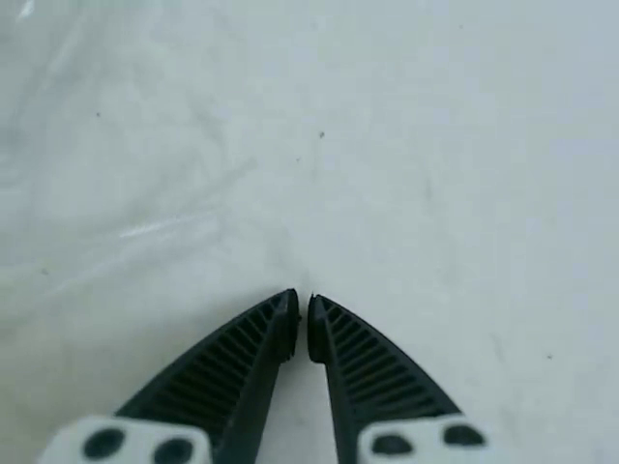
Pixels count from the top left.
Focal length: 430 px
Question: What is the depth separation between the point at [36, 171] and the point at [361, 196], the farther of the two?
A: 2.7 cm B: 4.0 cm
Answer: A

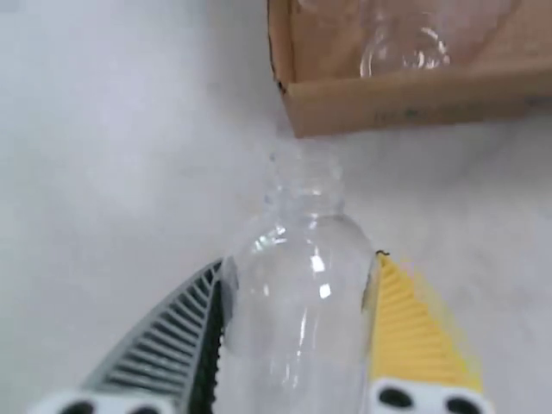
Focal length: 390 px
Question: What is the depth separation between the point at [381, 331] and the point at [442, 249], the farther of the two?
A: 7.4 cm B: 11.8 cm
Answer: A

